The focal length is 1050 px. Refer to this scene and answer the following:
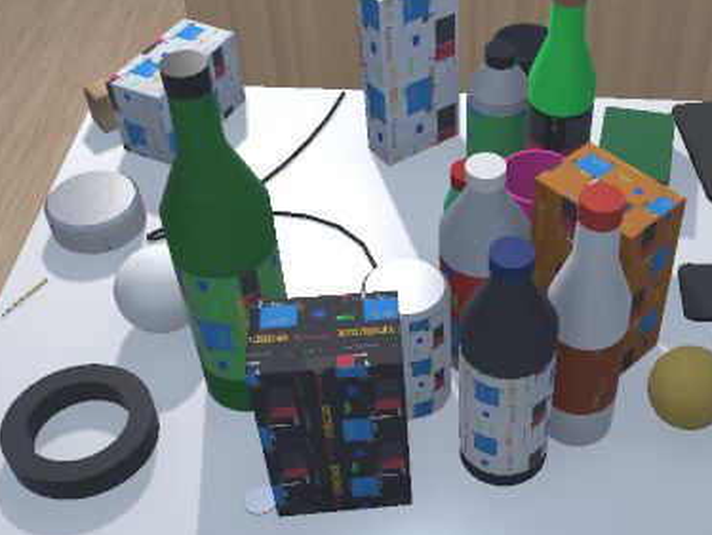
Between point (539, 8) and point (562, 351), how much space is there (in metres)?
0.845

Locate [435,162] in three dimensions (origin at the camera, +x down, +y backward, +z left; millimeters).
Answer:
(-106, -1073, -80)

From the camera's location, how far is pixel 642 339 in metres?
0.849

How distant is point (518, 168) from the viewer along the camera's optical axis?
0.933 metres

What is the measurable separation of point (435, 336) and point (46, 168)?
1.486 m

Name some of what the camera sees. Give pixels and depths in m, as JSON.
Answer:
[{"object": "can", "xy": [419, 330], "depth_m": 0.766}, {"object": "bottle", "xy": [591, 320], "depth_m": 0.712}]

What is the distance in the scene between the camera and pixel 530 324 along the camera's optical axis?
681 mm

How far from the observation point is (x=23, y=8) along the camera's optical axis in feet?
8.279

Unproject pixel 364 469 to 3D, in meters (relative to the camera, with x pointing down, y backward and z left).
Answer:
(0.143, -0.750, -0.006)

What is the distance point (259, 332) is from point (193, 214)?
9.4cm

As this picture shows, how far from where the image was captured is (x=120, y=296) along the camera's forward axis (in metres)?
0.891

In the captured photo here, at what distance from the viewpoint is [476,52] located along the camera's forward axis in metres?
1.529

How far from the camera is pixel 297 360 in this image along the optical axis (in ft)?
2.229

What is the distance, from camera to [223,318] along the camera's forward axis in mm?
786

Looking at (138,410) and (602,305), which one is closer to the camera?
(602,305)

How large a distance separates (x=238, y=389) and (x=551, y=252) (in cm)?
26.7

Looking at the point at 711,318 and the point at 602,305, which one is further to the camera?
the point at 711,318
